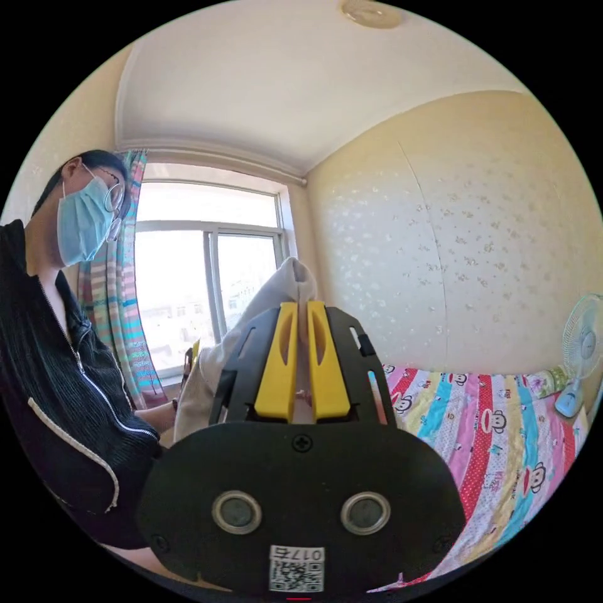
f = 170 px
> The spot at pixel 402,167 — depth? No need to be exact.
Roughly 1.04 m
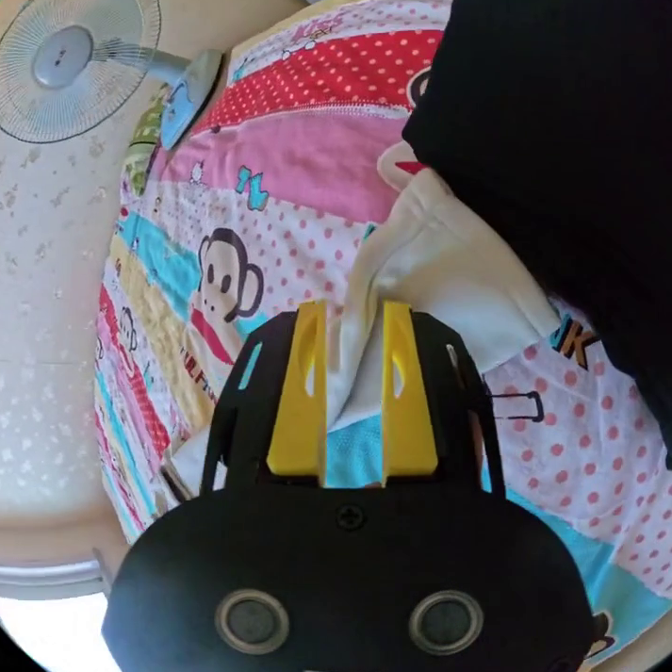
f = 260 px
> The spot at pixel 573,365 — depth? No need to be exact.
Roughly 0.10 m
